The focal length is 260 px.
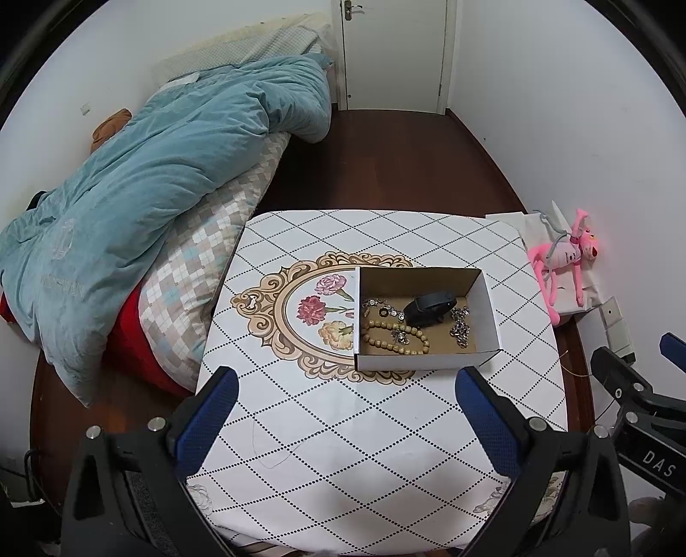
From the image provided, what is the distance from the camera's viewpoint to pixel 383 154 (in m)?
1.417

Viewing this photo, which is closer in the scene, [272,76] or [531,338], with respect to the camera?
[531,338]

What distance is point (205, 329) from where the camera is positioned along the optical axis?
1.331 feet

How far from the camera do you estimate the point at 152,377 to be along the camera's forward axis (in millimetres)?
421

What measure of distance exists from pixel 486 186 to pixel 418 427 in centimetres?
142.2

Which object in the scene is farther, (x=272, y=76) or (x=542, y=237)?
(x=272, y=76)

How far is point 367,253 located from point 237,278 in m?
0.226

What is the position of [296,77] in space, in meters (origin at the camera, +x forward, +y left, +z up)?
(0.931, 0.235, 1.017)

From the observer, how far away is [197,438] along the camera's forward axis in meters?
0.067

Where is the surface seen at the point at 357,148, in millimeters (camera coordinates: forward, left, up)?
(1475, -75, 898)

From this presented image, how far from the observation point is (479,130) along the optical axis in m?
1.354

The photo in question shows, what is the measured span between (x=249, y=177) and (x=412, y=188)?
0.904m

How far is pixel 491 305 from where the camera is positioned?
0.301 meters

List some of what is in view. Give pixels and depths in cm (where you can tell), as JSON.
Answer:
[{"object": "teal duvet", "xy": [170, 170], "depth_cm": 37.0}, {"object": "wooden bead bracelet", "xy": [391, 336]}, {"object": "white cardboard box", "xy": [483, 295], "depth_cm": 32.4}, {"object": "black watch", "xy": [428, 305], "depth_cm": 32.8}, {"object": "table", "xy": [343, 436], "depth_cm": 29.3}]

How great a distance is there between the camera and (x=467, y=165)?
53.83 inches

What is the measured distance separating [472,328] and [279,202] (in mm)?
1109

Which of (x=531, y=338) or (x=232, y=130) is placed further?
(x=232, y=130)

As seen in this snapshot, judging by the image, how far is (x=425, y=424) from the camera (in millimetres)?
295
